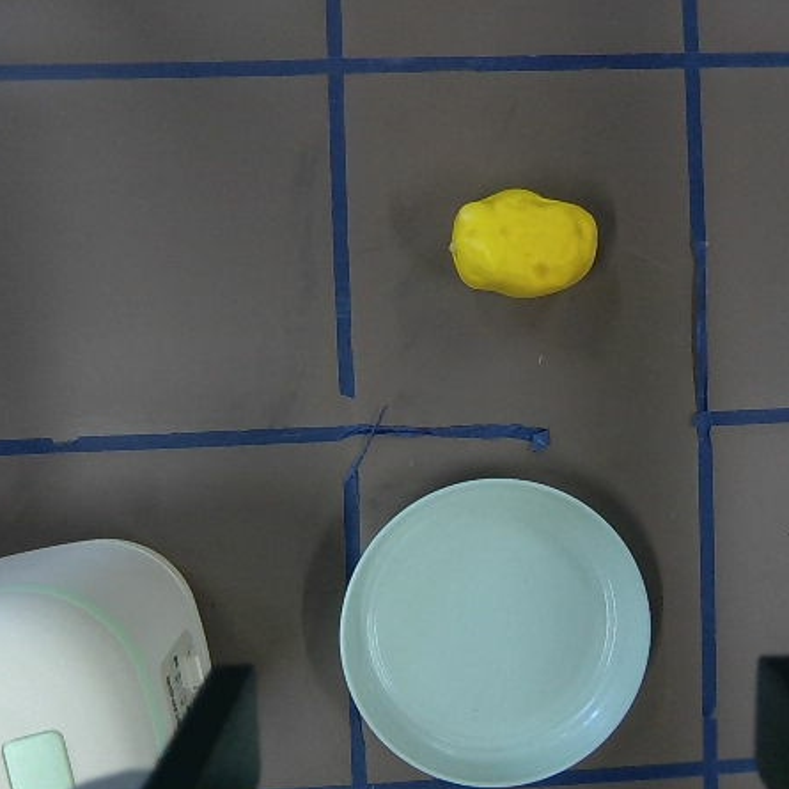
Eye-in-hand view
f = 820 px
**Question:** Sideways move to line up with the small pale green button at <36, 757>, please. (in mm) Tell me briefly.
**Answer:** Maybe 187 mm to the left.

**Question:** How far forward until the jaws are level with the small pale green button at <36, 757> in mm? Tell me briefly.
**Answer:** 182 mm or so.

